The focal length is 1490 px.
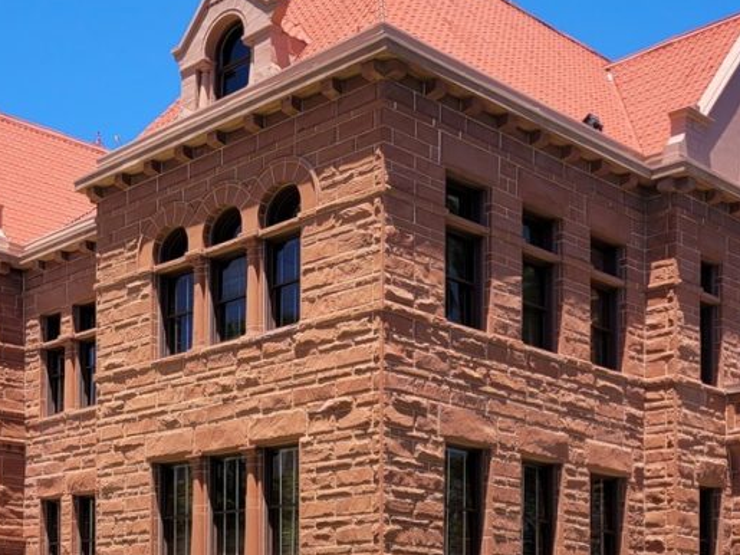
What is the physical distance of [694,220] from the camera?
3011cm

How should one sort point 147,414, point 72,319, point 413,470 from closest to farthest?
point 413,470 < point 147,414 < point 72,319

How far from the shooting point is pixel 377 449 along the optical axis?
77.2 feet

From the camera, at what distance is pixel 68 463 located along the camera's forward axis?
3356cm

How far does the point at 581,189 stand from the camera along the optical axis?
93.6 feet

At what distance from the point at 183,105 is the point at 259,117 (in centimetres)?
291

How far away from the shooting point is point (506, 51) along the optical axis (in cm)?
3019

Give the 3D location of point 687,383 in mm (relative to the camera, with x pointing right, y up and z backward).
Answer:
(6099, -2037, -29121)

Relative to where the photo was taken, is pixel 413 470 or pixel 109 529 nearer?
pixel 413 470

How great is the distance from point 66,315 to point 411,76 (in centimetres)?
1283

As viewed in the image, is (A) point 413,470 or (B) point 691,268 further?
(B) point 691,268

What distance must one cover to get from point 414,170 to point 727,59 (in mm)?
10241

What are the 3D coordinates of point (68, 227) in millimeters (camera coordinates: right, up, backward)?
(-6868, 1134, -33722)

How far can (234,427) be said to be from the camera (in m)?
26.5

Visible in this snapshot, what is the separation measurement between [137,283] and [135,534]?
4.92 m

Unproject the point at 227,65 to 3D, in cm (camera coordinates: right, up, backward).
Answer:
(-272, 405, -2856)

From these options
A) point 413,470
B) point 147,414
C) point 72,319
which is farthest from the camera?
point 72,319

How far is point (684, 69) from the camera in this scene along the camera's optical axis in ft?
108

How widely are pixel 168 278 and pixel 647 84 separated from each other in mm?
11557

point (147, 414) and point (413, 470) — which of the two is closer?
point (413, 470)

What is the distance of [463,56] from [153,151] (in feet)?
20.3

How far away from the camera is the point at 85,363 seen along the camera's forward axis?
34.2m

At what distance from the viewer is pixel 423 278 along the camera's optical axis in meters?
24.8
